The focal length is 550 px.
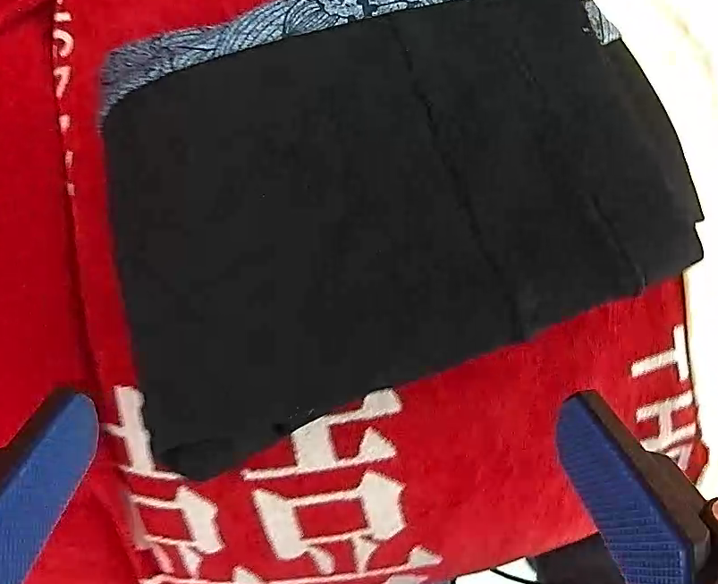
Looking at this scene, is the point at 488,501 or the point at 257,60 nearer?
the point at 257,60

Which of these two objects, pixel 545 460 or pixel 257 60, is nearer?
pixel 257 60

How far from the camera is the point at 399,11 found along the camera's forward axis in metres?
0.226

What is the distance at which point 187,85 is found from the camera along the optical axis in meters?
0.224

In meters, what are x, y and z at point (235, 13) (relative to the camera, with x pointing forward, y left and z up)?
(0.322, 0.080, 0.182)

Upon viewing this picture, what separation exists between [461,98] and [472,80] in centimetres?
1.1

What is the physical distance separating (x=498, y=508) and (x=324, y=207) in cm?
20.6

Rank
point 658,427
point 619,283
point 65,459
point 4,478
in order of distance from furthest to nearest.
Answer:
point 658,427 > point 619,283 > point 65,459 > point 4,478

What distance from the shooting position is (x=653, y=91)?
254 mm

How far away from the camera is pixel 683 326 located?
11.32 inches

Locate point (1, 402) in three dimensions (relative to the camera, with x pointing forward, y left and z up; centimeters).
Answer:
(30.3, 23.3, -8.0)

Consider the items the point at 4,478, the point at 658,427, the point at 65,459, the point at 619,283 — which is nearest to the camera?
the point at 4,478

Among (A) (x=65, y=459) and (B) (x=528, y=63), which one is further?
(B) (x=528, y=63)

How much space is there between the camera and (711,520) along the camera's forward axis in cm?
6.9

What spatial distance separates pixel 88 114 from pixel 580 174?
12.34 inches

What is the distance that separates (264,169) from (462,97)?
0.090 metres

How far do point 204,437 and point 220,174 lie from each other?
0.111 meters

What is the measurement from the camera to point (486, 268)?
0.711 ft

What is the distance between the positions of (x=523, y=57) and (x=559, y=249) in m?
0.088

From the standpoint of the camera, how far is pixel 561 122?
223 millimetres

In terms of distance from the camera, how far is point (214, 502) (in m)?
0.301

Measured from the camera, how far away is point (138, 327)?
0.219 m

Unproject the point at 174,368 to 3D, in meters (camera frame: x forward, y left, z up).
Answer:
(0.218, 0.076, -0.033)
